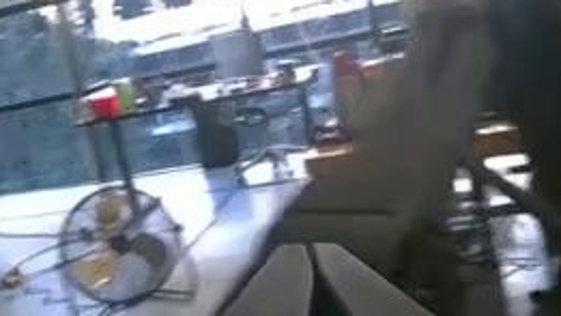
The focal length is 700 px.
Prompt: How far apart, point to point, are pixel (x=168, y=41) and pixel (x=405, y=99)?
1: 15 feet 2: 10 feet
Response: 1: 15 feet

Prompt: How much larger is the depth of pixel (x=289, y=119) than that of pixel (x=405, y=99)?
1: 14 feet 2: 24 feet
Response: 1: 14 feet

Prompt: Which object has the greater depth, pixel (x=420, y=276) or pixel (x=317, y=117)?
1: pixel (x=420, y=276) 2: pixel (x=317, y=117)
Response: 2: pixel (x=317, y=117)

